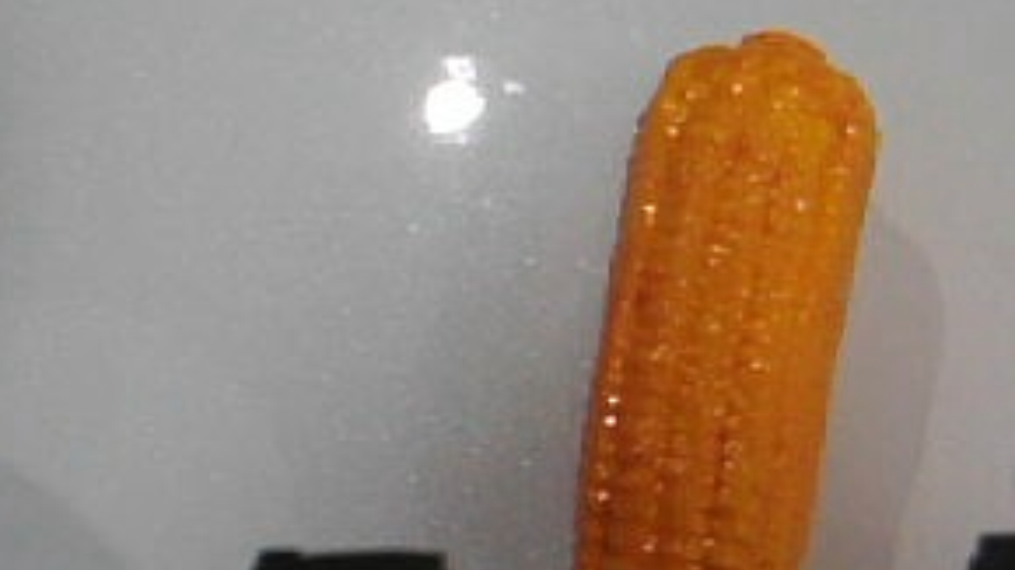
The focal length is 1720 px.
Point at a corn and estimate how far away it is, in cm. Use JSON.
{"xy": [750, 159], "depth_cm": 30.7}
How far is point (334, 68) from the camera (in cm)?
37.8
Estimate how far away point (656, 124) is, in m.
0.318
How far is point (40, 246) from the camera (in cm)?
36.5
